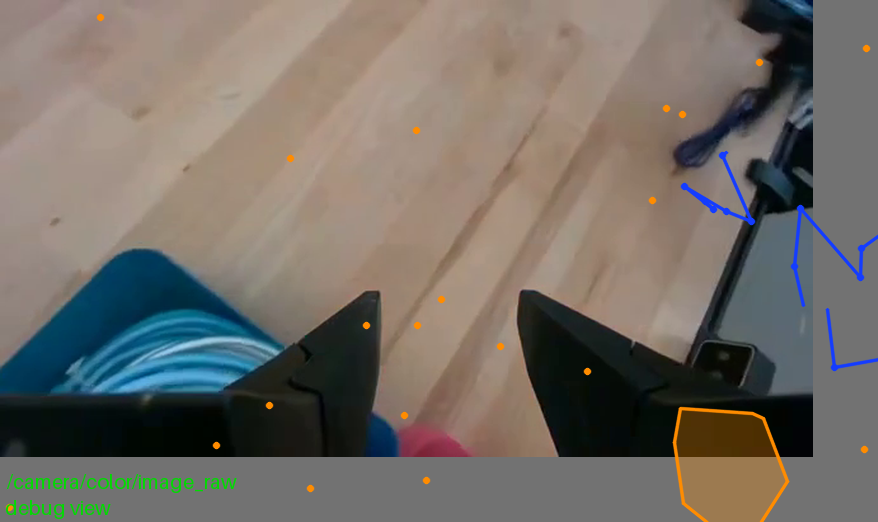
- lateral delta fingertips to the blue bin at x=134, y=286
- Around 0.166m to the left.
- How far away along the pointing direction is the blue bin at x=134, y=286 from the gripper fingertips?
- Still 0.109m.
